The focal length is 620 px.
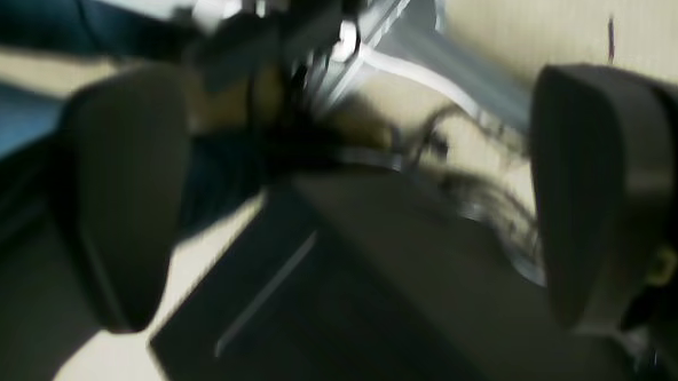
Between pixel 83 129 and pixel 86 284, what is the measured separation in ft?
0.07

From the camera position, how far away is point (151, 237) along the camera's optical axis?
0.10 m

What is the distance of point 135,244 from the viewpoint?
9.5 cm

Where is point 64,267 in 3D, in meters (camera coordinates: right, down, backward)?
(-0.035, 0.010, -0.082)

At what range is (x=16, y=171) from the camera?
0.262ft

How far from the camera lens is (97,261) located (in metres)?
0.08

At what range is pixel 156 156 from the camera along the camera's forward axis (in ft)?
0.33

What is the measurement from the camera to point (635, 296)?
0.08 meters

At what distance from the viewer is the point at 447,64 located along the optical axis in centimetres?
36.0

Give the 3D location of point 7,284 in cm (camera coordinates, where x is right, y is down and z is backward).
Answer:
(-3.7, 1.0, -7.3)

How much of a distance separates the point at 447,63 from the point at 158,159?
0.28 metres

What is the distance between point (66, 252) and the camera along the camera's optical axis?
0.08 metres

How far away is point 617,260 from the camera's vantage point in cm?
7.7

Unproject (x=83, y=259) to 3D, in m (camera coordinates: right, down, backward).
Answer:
(-0.033, 0.009, -0.083)
